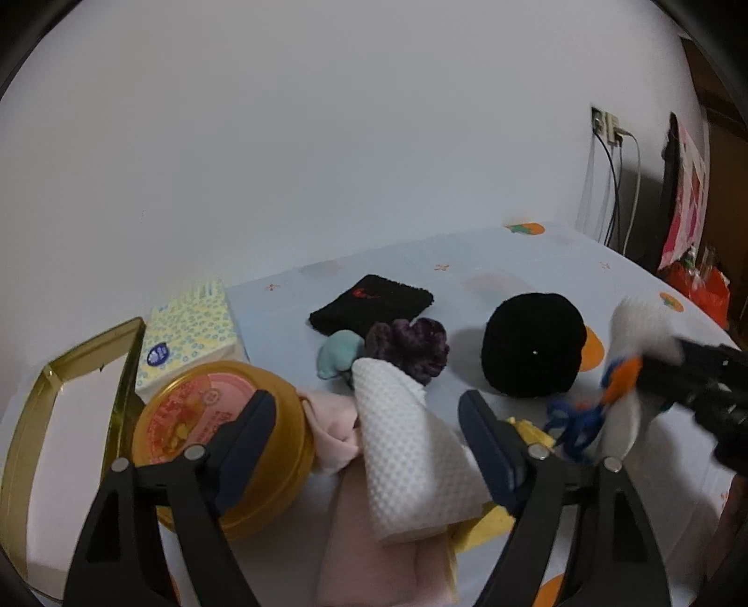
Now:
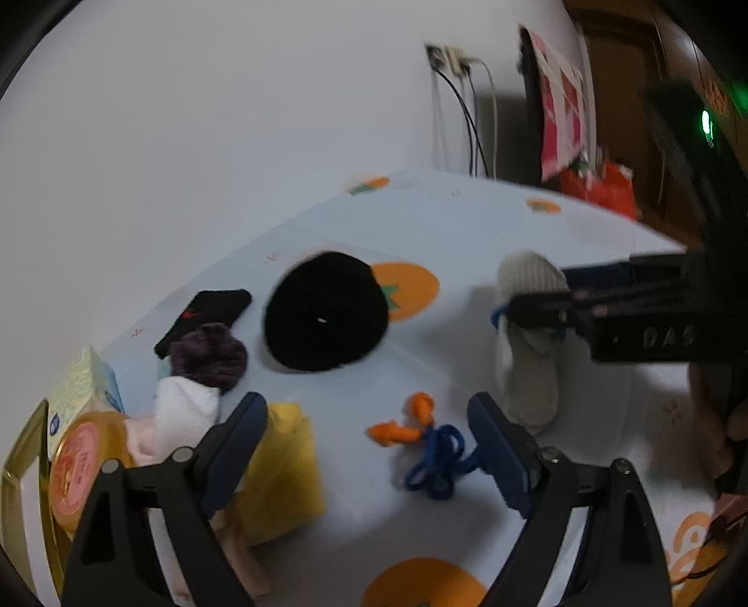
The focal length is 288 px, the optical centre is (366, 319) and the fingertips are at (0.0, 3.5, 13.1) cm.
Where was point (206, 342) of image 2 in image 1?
[423, 336]
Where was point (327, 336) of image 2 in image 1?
[533, 368]
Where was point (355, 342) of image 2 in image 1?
[557, 381]
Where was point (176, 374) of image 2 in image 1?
[379, 357]
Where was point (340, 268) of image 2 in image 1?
[567, 312]
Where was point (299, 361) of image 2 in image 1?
[503, 383]
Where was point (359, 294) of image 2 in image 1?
[571, 341]
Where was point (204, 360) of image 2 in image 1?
[415, 354]
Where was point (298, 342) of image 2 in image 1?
[511, 364]
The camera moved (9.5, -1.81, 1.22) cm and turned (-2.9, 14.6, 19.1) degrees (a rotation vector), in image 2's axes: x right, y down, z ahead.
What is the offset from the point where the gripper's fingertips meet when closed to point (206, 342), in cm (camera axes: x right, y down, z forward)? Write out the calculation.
Match in image 1: (423, 336)
Lens distortion: too large to triangulate
Depth ≈ 17.1 cm
Right of the camera ≈ -10.7 cm
Down from the camera ≈ 1.5 cm
From the fingertips = (right, down, depth) - fingertips = (-10.7, 1.5, 17.1) - (0.0, 3.5, 13.1) = (-10.7, -2.0, 4.0) cm
Would the fingertips close on that exact spot? no
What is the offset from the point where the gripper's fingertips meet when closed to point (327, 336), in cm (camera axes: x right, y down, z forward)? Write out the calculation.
Match in image 1: (533, 368)
Lens distortion: too large to triangulate
Depth ≈ 17.5 cm
Right of the camera = (x - centre x) × depth / focal length = (327 - 366) × 17.5 / 288 = -2.4 cm
Down from the camera = (y - centre y) × depth / focal length = (336 - 319) × 17.5 / 288 = 1.0 cm
From the fingertips = (right, down, depth) - fingertips = (-2.4, 1.0, 17.5) - (0.0, 3.5, 13.1) = (-2.4, -2.5, 4.4) cm
Would the fingertips close on that exact spot? no
